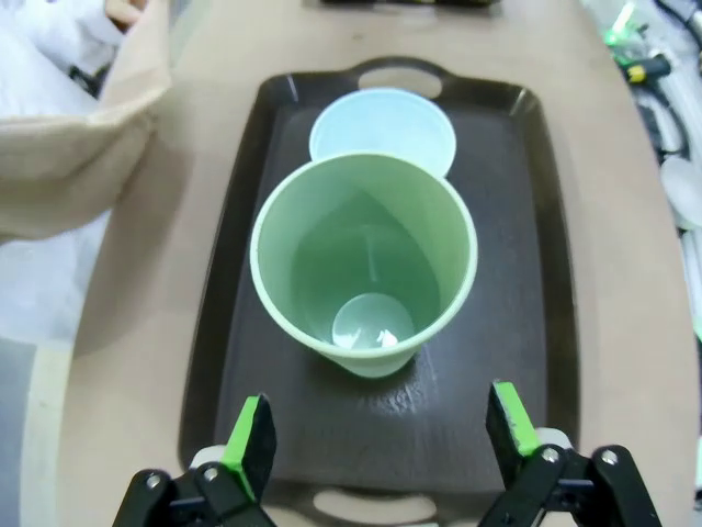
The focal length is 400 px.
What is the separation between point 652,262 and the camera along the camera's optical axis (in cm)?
30.4

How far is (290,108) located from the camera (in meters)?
0.393

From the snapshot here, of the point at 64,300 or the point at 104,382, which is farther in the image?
the point at 64,300

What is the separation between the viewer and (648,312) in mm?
288

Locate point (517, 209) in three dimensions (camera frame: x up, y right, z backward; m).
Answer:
(0.053, 0.147, -0.329)

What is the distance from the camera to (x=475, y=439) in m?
0.262

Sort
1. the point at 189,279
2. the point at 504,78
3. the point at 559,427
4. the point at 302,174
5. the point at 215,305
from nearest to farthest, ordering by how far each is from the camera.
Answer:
the point at 302,174 < the point at 559,427 < the point at 215,305 < the point at 189,279 < the point at 504,78

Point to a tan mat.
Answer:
[77,164]

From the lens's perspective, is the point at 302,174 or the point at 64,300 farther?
the point at 64,300

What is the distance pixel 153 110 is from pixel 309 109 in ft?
0.667

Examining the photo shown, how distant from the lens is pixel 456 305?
13.6cm

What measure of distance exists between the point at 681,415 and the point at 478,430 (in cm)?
20.2

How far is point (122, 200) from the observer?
1.219ft

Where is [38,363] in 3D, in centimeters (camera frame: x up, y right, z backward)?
(-37.1, -122.3, -119.3)

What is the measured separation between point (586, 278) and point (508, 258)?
0.077 meters

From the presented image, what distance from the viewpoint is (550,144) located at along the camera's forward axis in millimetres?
325

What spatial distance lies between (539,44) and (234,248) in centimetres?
45.3

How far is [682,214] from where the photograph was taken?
415 millimetres
